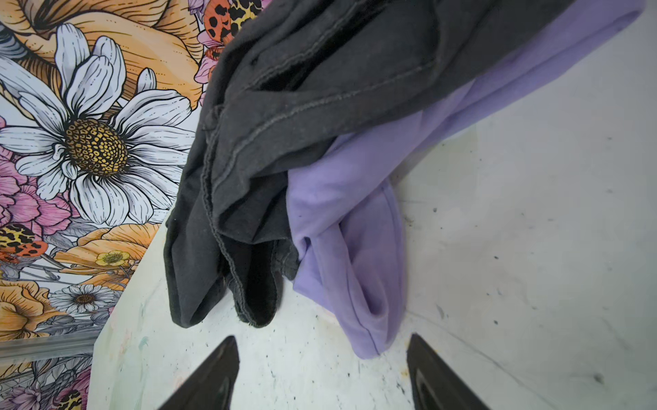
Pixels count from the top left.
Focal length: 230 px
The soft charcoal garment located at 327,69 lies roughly twelve centimetres from the fingertips.
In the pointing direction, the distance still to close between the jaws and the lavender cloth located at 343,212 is six centimetres.
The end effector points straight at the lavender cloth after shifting one centimetre to the right and three centimetres up.
